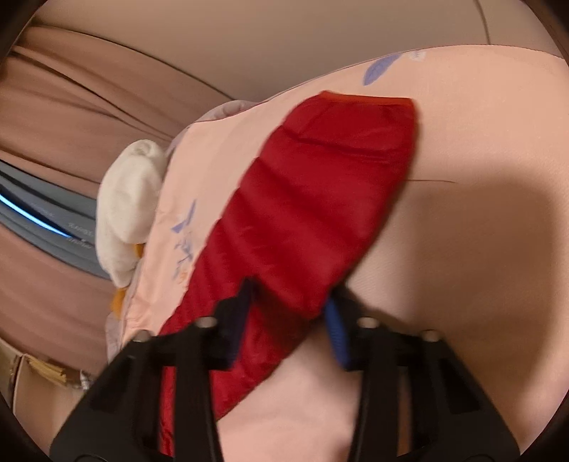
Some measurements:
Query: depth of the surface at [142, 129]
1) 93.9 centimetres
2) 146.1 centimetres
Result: 1
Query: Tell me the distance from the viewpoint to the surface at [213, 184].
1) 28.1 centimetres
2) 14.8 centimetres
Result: 1
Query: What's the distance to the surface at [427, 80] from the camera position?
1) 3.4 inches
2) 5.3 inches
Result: 1
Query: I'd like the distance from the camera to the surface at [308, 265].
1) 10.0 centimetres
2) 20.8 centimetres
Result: 1
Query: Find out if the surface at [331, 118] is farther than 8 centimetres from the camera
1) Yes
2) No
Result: 1
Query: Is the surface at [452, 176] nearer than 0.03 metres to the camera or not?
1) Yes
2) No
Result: 2
